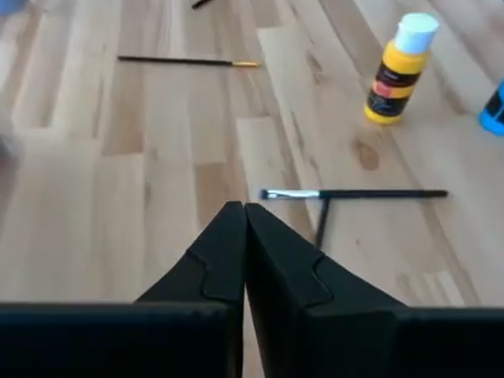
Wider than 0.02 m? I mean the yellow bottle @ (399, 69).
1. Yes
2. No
1.

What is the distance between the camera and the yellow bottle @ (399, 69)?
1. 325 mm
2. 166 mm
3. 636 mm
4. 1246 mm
1.

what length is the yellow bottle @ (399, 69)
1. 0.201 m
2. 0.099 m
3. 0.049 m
2.

